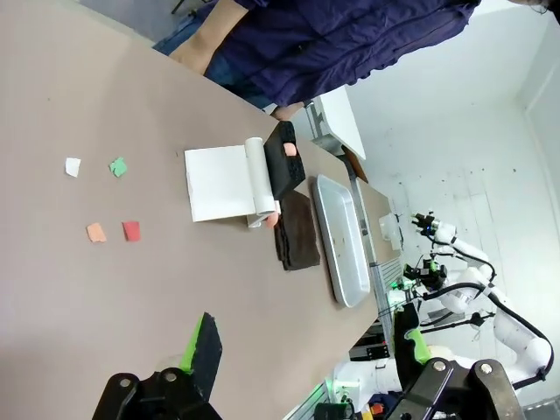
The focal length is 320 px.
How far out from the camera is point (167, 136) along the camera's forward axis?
1.317ft

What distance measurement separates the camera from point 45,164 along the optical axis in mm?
240

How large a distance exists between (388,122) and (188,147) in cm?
373.8

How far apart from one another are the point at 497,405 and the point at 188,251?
0.37 m

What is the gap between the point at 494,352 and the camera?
111.44 inches

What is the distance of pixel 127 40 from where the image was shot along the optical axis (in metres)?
0.36

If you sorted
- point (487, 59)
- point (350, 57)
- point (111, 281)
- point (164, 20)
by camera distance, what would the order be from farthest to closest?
point (487, 59) → point (164, 20) → point (350, 57) → point (111, 281)

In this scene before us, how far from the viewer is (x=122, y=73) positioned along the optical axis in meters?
0.35

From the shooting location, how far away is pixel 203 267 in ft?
1.32

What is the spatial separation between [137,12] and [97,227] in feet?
5.08

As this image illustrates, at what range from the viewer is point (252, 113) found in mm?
638

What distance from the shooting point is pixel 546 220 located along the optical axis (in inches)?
106.79

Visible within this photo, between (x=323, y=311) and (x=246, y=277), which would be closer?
(x=246, y=277)

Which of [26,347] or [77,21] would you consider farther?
[77,21]

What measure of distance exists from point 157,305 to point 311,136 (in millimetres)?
1368

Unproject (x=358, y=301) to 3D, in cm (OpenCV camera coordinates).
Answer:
(20.8, 23.8, 83.1)

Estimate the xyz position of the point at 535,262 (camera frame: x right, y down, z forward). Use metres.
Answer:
(2.866, 0.541, 2.758)

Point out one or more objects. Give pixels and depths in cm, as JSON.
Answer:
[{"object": "table", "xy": [88, 71], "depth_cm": 29.9}, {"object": "scraps", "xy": [118, 167], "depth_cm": 31.9}]
